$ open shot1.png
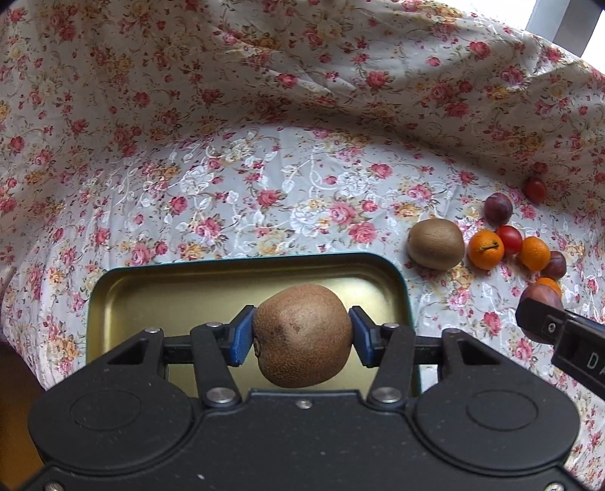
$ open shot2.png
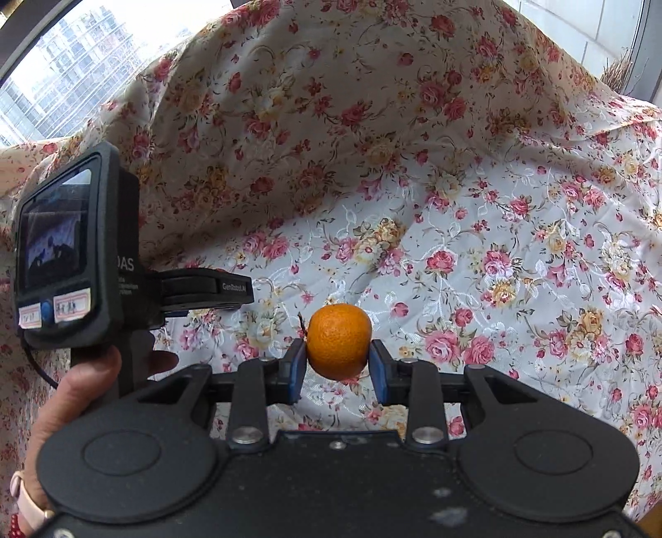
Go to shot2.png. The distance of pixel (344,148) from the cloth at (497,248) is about 18.3cm.
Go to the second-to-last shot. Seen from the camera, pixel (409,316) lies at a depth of 22.3cm.
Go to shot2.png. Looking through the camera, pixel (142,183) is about 26.5cm away.
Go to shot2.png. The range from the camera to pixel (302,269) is 30.4cm.
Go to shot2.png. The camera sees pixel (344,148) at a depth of 29.8cm.
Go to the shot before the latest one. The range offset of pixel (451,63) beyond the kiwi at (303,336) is 12.0cm.
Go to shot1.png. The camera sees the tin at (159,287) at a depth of 26.5cm.
